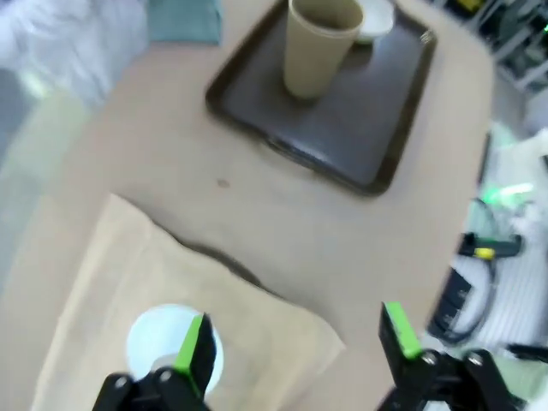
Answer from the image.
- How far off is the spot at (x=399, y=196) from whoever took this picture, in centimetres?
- About 43.9 centimetres
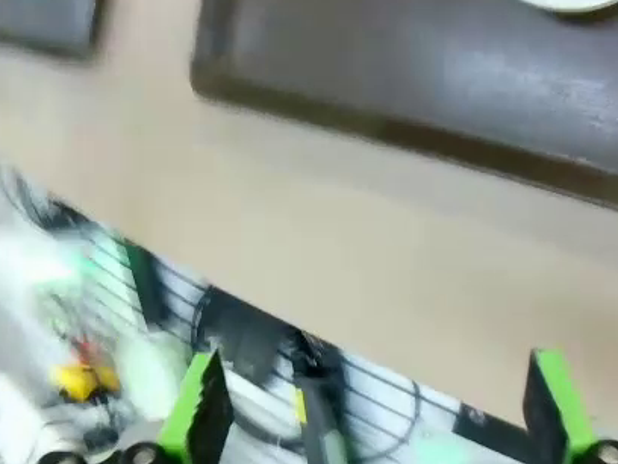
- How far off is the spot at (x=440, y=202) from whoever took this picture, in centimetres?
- About 36.1 centimetres
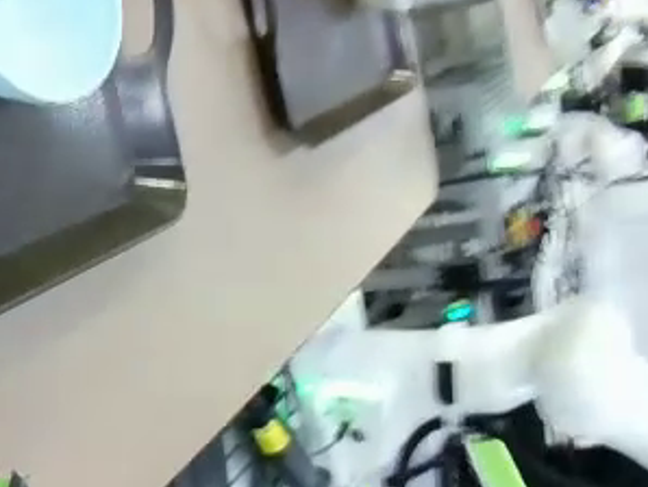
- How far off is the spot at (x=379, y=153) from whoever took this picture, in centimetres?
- About 89.1 centimetres
